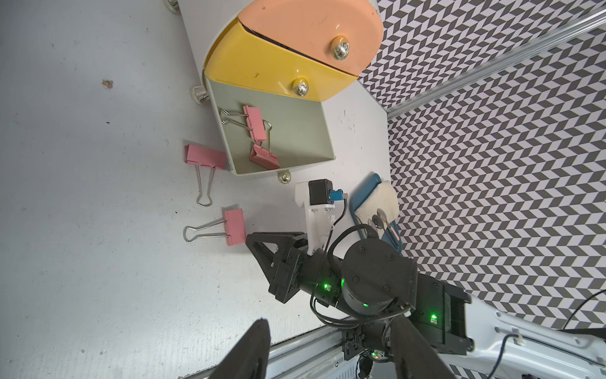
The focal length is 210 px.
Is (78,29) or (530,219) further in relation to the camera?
(530,219)

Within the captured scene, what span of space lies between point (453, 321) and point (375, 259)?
0.12m

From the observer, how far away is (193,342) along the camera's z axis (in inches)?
11.23

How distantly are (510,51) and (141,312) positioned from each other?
1084 mm

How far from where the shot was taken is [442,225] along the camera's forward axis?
0.77 m

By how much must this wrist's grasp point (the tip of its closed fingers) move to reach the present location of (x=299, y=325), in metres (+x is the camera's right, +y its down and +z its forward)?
(-0.041, 0.180, 0.329)

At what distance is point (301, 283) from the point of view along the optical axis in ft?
0.88

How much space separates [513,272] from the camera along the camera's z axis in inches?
24.83

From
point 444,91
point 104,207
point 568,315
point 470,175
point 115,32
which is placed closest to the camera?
point 104,207

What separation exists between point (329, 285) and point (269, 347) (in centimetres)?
17.1

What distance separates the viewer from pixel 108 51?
25.8cm

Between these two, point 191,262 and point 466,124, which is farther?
point 466,124

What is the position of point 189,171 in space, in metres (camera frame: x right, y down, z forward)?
(-0.189, -0.043, 0.308)

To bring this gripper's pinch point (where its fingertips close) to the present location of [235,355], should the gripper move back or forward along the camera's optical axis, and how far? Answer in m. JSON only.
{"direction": "back", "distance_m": 0.026}

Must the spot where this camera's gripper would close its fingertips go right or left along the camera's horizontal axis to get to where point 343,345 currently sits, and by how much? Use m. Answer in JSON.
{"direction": "right", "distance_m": 0.056}

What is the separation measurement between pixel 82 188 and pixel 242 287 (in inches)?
8.92

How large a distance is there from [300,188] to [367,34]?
195mm

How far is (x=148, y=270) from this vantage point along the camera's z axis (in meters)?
0.26

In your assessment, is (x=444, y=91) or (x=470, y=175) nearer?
(x=470, y=175)

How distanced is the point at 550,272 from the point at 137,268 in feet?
3.02

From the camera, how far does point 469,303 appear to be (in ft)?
0.77

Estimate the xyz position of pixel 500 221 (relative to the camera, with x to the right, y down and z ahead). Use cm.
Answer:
(56.5, 5.3, 66.5)

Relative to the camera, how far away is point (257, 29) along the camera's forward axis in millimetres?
203

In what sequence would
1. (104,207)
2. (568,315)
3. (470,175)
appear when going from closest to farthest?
(104,207) < (568,315) < (470,175)

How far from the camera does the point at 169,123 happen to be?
0.971 feet

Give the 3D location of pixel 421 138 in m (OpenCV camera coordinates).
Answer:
(0.405, -0.240, 0.843)

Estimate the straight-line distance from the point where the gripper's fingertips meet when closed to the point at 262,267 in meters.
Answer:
0.21
